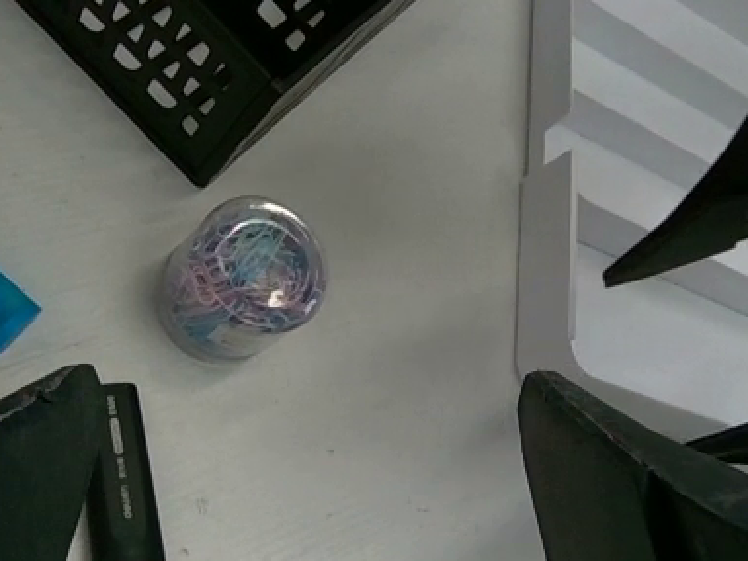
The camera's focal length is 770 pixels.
If the camera image were accidentally flipped horizontally twice, which side of the gripper would the pink highlighter at 129,538 be on, right or left?
left

Would the pink highlighter at 129,538 mostly fit inside a crop of the image's right half?
no

